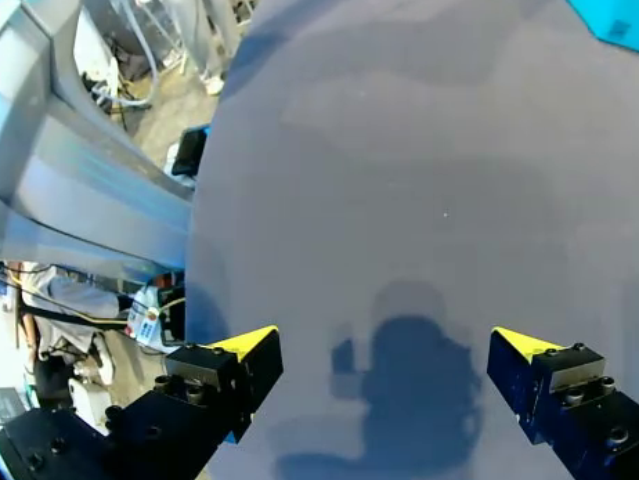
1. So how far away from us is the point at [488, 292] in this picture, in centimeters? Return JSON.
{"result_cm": 23.1}
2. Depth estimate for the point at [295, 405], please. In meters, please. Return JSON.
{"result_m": 0.265}
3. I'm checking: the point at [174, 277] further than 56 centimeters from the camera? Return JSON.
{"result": true}
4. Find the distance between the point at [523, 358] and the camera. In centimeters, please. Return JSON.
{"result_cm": 6.9}
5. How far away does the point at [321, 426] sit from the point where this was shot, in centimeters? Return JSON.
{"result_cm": 25.2}
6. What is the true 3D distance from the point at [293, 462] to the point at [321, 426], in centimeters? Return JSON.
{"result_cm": 6.5}
